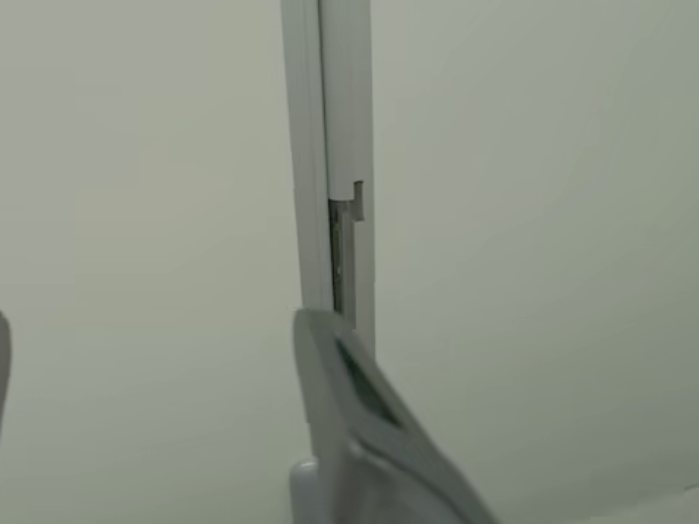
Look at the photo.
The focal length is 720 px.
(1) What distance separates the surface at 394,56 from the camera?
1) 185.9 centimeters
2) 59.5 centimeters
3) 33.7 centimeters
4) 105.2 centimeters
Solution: 2)
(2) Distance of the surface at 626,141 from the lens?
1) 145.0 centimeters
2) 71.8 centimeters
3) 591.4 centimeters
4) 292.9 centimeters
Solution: 2)
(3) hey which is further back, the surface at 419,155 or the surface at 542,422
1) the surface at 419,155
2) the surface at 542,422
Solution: 2)
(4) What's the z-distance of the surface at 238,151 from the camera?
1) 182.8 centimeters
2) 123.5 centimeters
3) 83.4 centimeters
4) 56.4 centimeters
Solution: 4)
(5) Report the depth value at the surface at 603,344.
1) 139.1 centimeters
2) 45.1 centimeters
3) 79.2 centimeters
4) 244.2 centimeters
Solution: 3)
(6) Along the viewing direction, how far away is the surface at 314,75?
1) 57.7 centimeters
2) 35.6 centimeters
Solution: 1)
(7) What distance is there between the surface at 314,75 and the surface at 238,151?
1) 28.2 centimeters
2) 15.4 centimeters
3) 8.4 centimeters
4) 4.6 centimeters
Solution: 3)
